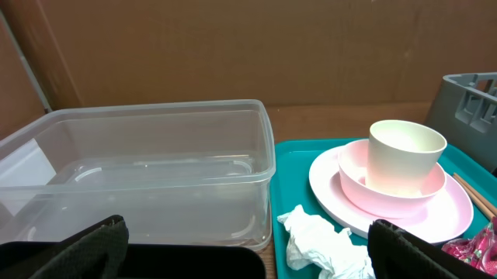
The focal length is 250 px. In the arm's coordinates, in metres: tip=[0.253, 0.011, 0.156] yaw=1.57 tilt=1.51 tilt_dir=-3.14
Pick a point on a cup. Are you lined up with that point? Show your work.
Cup: at (399, 136)
Going straight down, the gripper lands: below the picture
Offset right in the picture ≈ 0.177 m
Offset up in the picture ≈ 0.196 m
Picture right, in the arm's axes = (cos(yaw), sin(yaw)) = (cos(1.57), sin(1.57)) = (0.001, 1.000)
Picture up, in the arm's axes = (-sin(yaw), cos(yaw)) = (-1.000, 0.001)
Move = offset right · picture right + offset up · picture up = 0.177 · (0.001, 1.000) + 0.196 · (-1.000, 0.001) = (-0.196, 0.177) m
Goal = tip + move = (0.253, 0.011) + (-0.196, 0.177) = (0.057, 0.188) m
Distance to move = √((-0.196)² + 0.177²) = 0.264 m
Lined up (within 0.02 m)? 0.264 ≥ 0.02, so no
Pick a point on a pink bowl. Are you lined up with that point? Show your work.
Pink bowl: at (387, 205)
Going straight down, the gripper lands: below the picture
Offset right in the picture ≈ 0.151 m
Offset up in the picture ≈ 0.140 m
Picture right, in the arm's axes = (cos(yaw), sin(yaw)) = (cos(1.57), sin(1.57)) = (0.001, 1.000)
Picture up, in the arm's axes = (-sin(yaw), cos(yaw)) = (-1.000, 0.001)
Move = offset right · picture right + offset up · picture up = 0.151 · (0.001, 1.000) + 0.140 · (-1.000, 0.001) = (-0.140, 0.151) m
Goal = tip + move = (0.253, 0.011) + (-0.140, 0.151) = (0.113, 0.162) m
Distance to move = √((-0.140)² + 0.151²) = 0.206 m
Lined up (within 0.02 m)? 0.206 ≥ 0.02, so no
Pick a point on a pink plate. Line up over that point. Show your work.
Pink plate: at (440, 222)
Going straight down, the gripper lands: below the picture
Offset right in the picture ≈ 0.209 m
Offset up in the picture ≈ 0.130 m
Picture right, in the arm's axes = (cos(yaw), sin(yaw)) = (cos(1.57), sin(1.57)) = (0.001, 1.000)
Picture up, in the arm's axes = (-sin(yaw), cos(yaw)) = (-1.000, 0.001)
Move = offset right · picture right + offset up · picture up = 0.209 · (0.001, 1.000) + 0.130 · (-1.000, 0.001) = (-0.130, 0.209) m
Goal = tip + move = (0.253, 0.011) + (-0.130, 0.209) = (0.123, 0.220) m
Distance to move = √((-0.130)² + 0.209²) = 0.246 m
Already lined up (within 0.02 m)? 0.246 ≥ 0.02, so no
